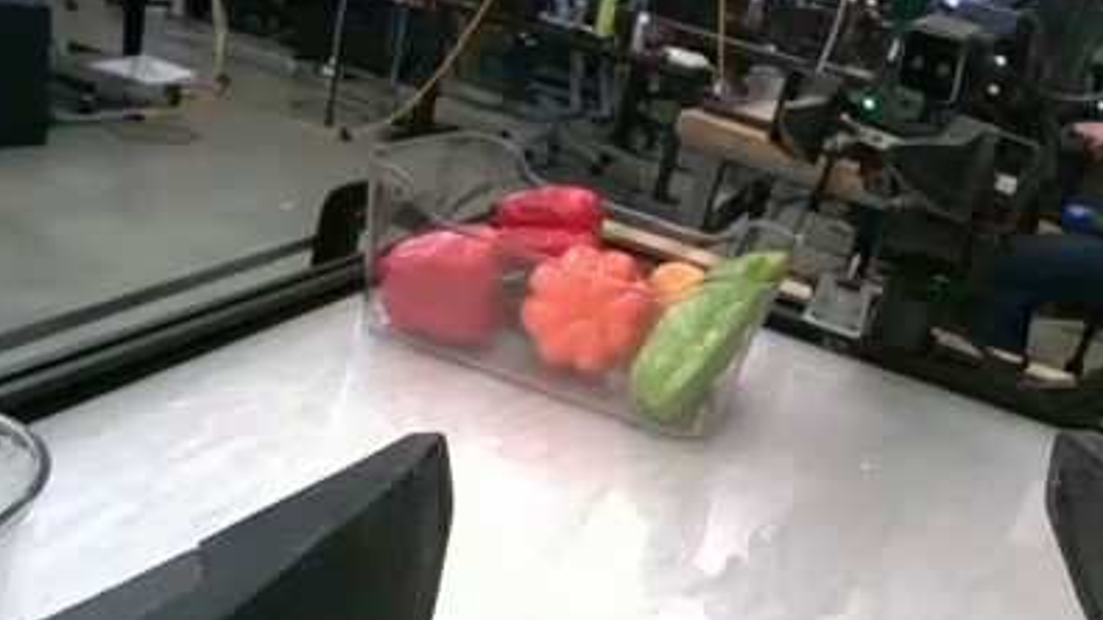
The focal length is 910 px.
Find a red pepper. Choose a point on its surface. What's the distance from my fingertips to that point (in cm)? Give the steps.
Where the fingertips would meet: at (752, 480), depth: about 11.0 cm
Red pepper: at (439, 269), depth: about 54.0 cm
Ahead = object depth - fingertip depth = 54.0 - 11.0 = 43.0 cm
Right of the fingertips: about -14.6 cm
Down from the fingertips: about -5.0 cm
Total distance = sqrt(ahead^2 + right^2 + down^2) = sqrt(43.0^2 + (-14.6)^2 + (-5.0)^2) = 45.7 cm
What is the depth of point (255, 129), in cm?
424.8
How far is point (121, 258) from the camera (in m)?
2.613
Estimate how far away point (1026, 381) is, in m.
0.761
